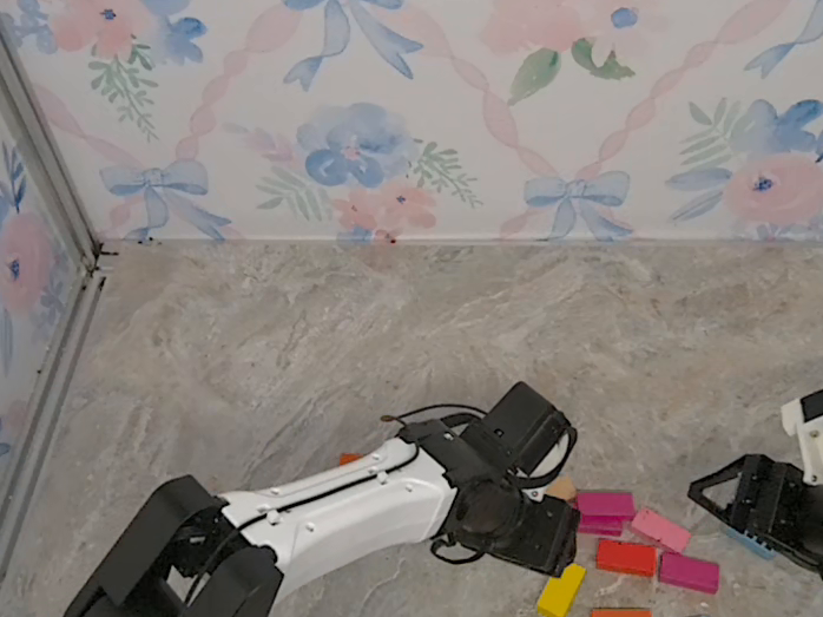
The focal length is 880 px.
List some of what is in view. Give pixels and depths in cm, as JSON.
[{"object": "magenta block flat", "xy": [677, 568], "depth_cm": 93.5}, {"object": "red block", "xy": [618, 556], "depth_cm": 94.6}]
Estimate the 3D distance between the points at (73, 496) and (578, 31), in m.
0.786
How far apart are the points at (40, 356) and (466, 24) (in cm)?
70.2
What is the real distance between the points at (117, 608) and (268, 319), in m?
0.684
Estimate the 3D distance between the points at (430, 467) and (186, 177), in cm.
71.9
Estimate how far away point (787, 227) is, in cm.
125.9
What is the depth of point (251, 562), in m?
0.492
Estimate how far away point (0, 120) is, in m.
1.059
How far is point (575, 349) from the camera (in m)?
1.128
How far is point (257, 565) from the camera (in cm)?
49.1
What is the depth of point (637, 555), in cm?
95.0
